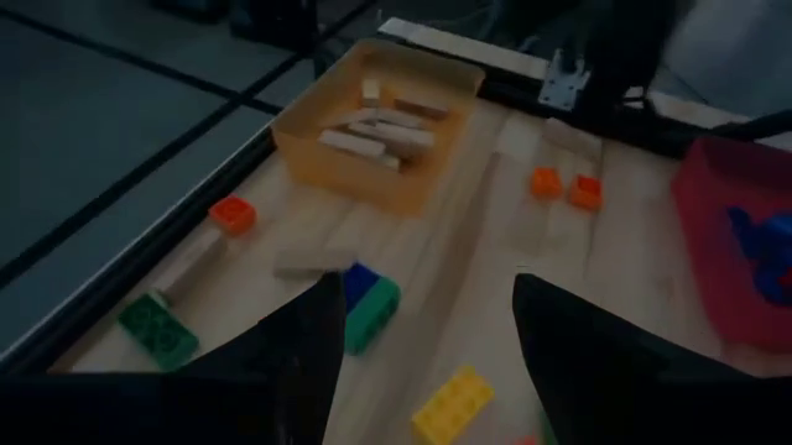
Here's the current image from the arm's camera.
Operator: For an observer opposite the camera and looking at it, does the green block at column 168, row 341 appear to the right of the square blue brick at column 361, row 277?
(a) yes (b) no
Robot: (a)
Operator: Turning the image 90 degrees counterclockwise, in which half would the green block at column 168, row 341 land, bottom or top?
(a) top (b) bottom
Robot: (b)
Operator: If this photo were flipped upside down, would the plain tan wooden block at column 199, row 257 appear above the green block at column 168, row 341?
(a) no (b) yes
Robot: (a)
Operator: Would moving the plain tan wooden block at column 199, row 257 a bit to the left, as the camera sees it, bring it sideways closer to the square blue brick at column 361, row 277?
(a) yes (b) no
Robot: (b)
